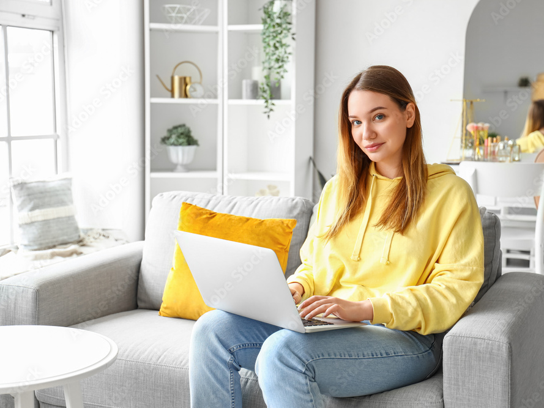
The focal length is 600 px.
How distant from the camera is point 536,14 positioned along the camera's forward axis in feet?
13.1

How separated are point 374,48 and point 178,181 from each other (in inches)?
59.6

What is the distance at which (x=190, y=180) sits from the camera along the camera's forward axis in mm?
3838

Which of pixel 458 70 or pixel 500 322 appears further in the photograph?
pixel 458 70

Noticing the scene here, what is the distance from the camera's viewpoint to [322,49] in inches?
157

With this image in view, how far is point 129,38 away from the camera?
134 inches

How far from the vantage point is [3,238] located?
296 centimetres

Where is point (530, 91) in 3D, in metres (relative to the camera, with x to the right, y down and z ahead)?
(1.73, -0.76, 4.09)

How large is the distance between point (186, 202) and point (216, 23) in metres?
1.91

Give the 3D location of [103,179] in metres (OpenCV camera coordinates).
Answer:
(-0.96, -0.14, 3.41)

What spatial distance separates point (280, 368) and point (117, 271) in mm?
1004

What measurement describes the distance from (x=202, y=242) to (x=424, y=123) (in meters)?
2.75

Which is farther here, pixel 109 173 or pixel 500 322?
pixel 109 173

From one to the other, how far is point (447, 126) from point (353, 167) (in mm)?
2332

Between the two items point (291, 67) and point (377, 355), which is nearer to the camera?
point (377, 355)

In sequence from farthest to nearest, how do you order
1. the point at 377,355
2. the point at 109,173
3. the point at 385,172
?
the point at 109,173 > the point at 385,172 > the point at 377,355

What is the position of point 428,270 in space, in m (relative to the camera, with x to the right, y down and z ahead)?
(0.40, 0.17, 1.55)

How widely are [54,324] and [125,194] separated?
5.40 feet

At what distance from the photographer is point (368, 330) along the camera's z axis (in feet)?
4.83

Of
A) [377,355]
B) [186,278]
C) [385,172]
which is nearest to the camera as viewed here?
[377,355]

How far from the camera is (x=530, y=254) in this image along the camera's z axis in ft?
12.7

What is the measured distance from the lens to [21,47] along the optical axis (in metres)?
3.03

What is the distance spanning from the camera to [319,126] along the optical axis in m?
4.05
